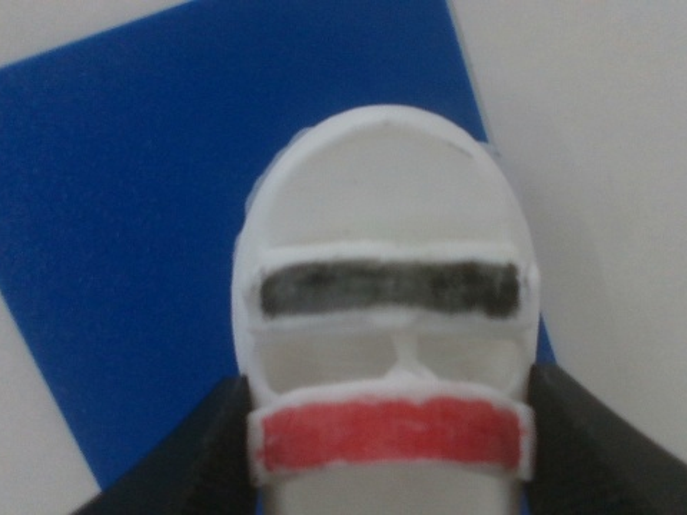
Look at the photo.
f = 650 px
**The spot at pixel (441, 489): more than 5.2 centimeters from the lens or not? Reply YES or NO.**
YES.

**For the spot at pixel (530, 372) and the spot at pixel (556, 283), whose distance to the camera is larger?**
spot at pixel (556, 283)

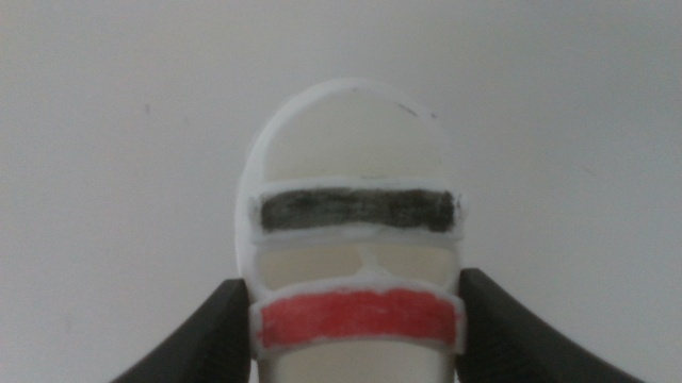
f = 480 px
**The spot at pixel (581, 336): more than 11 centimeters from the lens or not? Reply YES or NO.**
YES.

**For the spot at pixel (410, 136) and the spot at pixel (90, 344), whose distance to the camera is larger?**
spot at pixel (90, 344)

